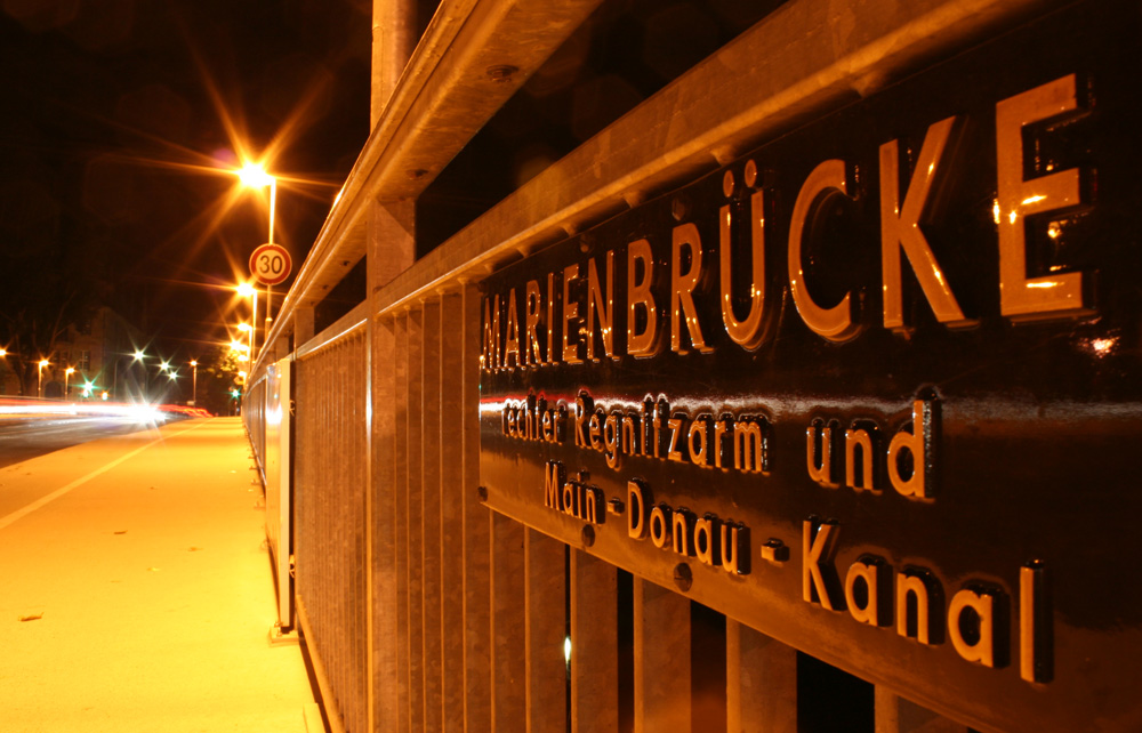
Which lies at a shorter distance from the camera: point (1101, 58) or the vertical railing bar at pixel (473, 532)? Answer: Point (1101, 58).
Estimate the real-world distance between the vertical railing bar at pixel (473, 532) and point (737, 425). I need it in centimeters. Roughly is fine. Answer: 40 cm.
Is point (952, 258) in excess of 70 cm from the lens? Answer: Yes.
I want to know how far point (952, 258) is from point (1101, 58). I need it in centimeters. Roughly is fine. Answer: 23 cm.
Checking: how far is point (737, 425) from my camera right now? I need it in centimeters. Roughly is fine. Answer: 117 cm.
I want to know how far point (875, 158) is from the camera. I need it in centimeters. Roughly is fine. Answer: 113 cm.
